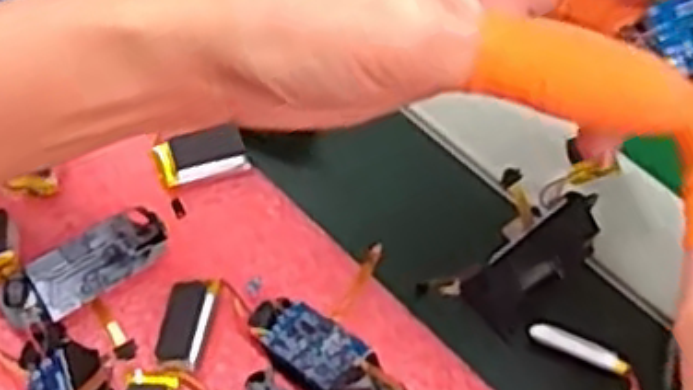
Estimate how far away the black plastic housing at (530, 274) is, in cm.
36.0
